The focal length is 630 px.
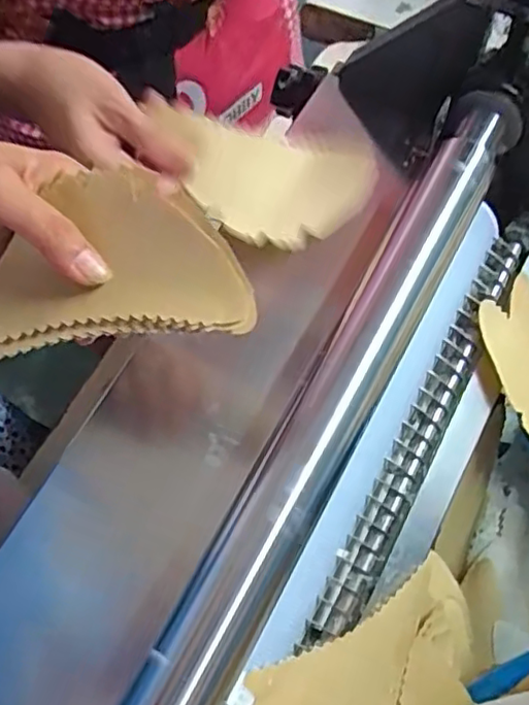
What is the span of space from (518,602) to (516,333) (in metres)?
0.214

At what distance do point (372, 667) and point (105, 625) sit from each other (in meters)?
0.189

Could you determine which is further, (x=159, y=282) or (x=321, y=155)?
(x=321, y=155)

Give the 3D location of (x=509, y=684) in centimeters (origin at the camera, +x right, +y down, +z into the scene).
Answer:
(14.8, 20.1, 35.1)

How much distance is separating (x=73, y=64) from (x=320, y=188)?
15.8 cm

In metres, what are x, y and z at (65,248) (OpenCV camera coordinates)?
(-0.088, -0.044, 0.297)

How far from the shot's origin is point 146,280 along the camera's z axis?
0.987ft

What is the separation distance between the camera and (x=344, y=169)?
1.369 feet

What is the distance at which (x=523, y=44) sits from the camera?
1.250ft

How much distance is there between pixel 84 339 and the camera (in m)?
0.301

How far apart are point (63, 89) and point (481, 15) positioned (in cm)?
24.4

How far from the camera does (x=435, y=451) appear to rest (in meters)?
0.384

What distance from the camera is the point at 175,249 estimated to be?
297 millimetres

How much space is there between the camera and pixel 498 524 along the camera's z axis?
497 mm

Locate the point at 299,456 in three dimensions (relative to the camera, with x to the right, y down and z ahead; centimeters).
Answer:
(1.8, 5.2, 30.0)

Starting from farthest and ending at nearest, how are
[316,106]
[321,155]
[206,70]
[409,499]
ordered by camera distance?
1. [206,70]
2. [316,106]
3. [321,155]
4. [409,499]

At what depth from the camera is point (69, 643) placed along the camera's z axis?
0.415 m

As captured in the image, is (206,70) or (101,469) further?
(206,70)

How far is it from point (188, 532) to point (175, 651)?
0.547ft

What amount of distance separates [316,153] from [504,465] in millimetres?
310

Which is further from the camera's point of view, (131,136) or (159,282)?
(131,136)

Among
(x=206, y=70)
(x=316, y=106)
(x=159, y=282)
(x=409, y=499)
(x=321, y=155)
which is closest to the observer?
(x=159, y=282)

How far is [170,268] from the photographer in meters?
0.297
